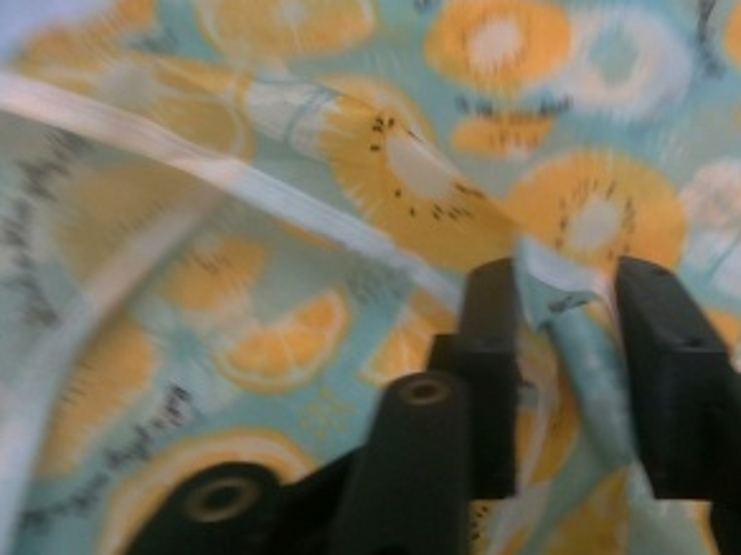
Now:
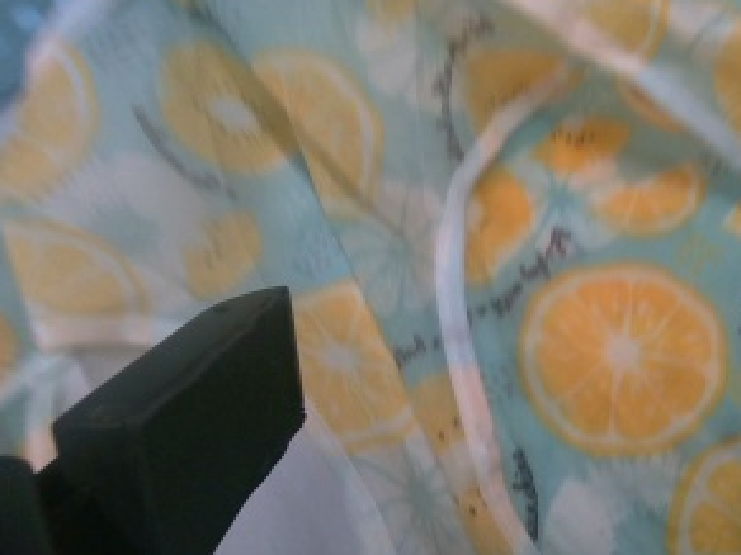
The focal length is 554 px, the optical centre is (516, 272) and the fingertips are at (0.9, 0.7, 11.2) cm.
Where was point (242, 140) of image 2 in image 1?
out of view
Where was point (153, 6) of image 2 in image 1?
out of view
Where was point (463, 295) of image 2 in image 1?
[20, 501]
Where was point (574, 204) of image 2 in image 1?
[198, 353]
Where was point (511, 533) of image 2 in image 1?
out of view
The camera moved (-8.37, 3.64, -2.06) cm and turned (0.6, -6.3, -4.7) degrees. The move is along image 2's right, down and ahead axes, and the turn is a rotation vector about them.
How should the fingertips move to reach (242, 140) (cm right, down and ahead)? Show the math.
In image 1: out of view, so can't triangulate
Depth by eye: about 19.2 cm
Right of the camera = (x - centre x) * depth / focal length = (242 - 516) * 19.2 / 554 = -9.5 cm
Down from the camera = (y - centre y) * depth / focal length = (140 - 272) * 19.2 / 554 = -4.6 cm
Offset = (right, down, depth) - fingertips = (-9.5, -4.6, 19.2) - (0.9, 0.7, 11.2) = (-10.4, -5.3, 8.0) cm
Between the fingers? no
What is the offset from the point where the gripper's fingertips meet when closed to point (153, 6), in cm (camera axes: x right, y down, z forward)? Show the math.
In image 1: out of view, so can't triangulate
Depth by eye: about 21.5 cm
Right of the camera: about -14.3 cm
Down from the camera: about -10.5 cm
Offset = (right, down, depth) - fingertips = (-14.3, -10.5, 21.5) - (0.9, 0.7, 11.2) = (-15.2, -11.2, 10.3) cm
Between the fingers? no
